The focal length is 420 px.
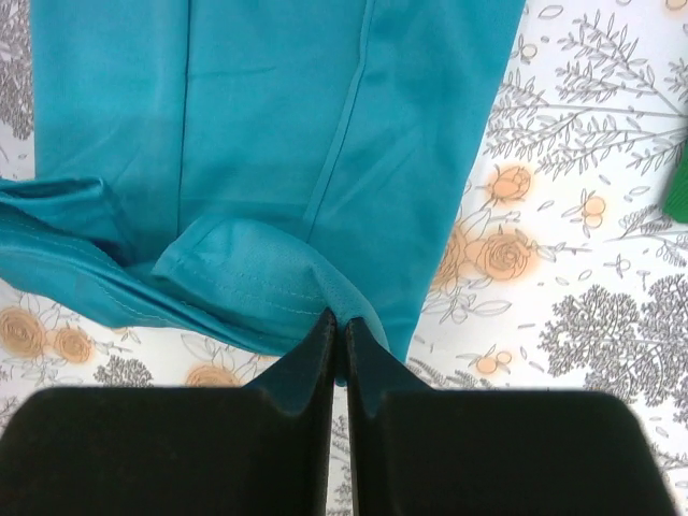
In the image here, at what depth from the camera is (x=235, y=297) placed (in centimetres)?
17.5

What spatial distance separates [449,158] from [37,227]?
20.9cm

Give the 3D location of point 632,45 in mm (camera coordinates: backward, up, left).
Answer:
(-198, 103, -137)

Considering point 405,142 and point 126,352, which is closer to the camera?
point 405,142

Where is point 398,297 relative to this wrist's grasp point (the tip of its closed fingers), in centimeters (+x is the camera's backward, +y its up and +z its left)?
(-9.0, 0.0, -3.2)

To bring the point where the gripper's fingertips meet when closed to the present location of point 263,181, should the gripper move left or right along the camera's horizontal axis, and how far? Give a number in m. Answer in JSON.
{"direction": "left", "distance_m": 0.044}

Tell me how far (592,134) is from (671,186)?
45mm

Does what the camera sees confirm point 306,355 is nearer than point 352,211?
Yes

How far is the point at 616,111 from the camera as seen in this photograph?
0.21m

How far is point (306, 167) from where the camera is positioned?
23.4cm

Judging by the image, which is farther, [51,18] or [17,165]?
[17,165]

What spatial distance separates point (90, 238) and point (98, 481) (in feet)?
0.77

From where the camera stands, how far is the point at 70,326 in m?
0.29

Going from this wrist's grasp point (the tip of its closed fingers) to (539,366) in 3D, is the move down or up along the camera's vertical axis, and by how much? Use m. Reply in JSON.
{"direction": "down", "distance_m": 0.042}

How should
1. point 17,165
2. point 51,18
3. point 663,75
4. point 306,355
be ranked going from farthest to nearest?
point 17,165 > point 51,18 > point 663,75 > point 306,355

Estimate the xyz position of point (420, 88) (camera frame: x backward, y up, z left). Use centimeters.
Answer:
(-21.4, 8.9, -3.9)

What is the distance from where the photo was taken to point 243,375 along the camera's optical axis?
278 mm

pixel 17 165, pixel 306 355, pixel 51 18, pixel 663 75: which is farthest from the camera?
pixel 17 165

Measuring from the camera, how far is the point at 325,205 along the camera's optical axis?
0.23m

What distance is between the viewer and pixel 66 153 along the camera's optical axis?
0.25m

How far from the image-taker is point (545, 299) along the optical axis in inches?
9.29

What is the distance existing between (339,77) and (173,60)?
9.1cm

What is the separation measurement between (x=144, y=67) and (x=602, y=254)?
0.884 ft

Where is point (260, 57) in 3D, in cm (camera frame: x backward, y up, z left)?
(-22.2, 10.8, 4.4)

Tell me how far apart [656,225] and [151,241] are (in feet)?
0.92

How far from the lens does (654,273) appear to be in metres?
0.22

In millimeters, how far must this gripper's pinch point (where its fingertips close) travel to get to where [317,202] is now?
101
